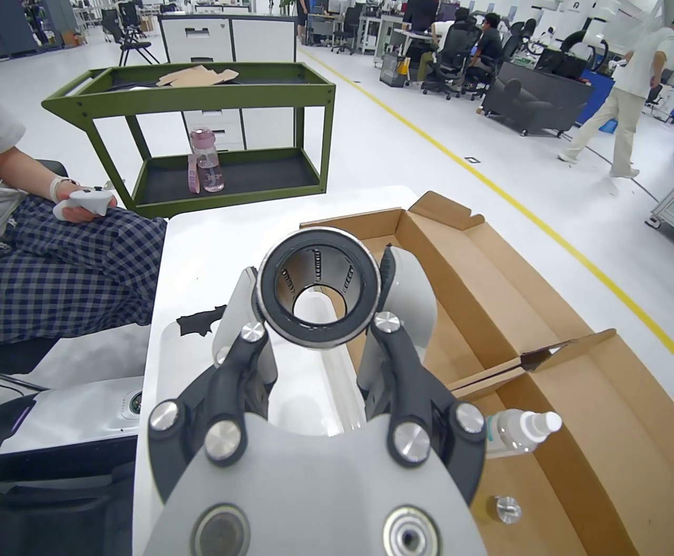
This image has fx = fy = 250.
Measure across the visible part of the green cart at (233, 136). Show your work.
Real span ≈ 65.9 cm
Endpoints: (92, 145), (331, 130)
Span in pixels = √((331 - 92)² + (145 - 130)²) = 239 px
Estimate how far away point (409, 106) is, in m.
3.341
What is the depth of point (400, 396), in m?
0.066
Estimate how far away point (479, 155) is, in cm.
244.2
